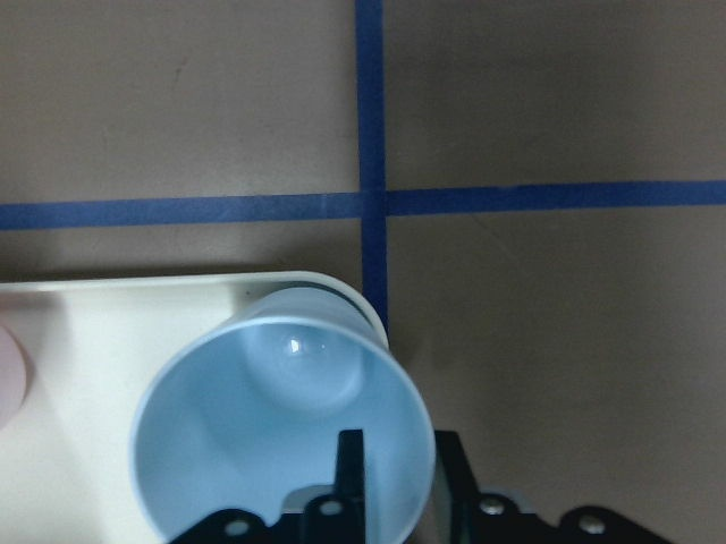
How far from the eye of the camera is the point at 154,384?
12.9 centimetres

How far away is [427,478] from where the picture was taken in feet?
0.438

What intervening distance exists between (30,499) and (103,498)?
31 millimetres

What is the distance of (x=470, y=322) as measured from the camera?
8.52 inches

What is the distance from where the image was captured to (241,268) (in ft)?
0.683

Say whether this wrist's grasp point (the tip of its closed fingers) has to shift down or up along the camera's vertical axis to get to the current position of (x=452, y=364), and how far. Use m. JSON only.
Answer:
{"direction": "up", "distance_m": 0.020}

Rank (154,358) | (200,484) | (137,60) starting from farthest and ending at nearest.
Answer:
1. (154,358)
2. (137,60)
3. (200,484)

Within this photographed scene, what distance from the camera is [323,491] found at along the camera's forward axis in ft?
0.440

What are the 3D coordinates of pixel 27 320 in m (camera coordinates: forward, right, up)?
(0.205, -0.132, -0.018)

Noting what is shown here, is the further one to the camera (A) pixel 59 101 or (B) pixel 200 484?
(A) pixel 59 101

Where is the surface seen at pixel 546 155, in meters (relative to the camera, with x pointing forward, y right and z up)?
(0.205, 0.070, 0.046)

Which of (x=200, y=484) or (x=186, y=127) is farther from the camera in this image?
(x=186, y=127)

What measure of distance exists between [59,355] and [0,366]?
0.021 m

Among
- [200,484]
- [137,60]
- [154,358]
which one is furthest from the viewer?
[154,358]

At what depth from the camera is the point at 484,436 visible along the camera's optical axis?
0.227 metres

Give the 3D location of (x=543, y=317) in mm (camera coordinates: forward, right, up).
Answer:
(218, 74, -18)

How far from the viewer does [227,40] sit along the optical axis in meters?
0.190

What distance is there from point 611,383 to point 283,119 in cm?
17.4

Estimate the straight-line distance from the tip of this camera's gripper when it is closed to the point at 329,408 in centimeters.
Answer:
6.0

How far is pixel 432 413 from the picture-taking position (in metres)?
0.225

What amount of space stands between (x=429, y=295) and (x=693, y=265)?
0.110 m

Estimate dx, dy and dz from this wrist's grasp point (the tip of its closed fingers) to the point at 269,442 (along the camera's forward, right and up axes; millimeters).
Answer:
(28, -47, -3)

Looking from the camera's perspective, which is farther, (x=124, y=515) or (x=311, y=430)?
(x=124, y=515)

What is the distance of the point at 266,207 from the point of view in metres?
0.203

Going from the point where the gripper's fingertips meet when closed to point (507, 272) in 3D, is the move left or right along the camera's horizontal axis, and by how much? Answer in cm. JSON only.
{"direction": "right", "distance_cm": 4.5}

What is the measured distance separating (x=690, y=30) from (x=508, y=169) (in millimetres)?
85
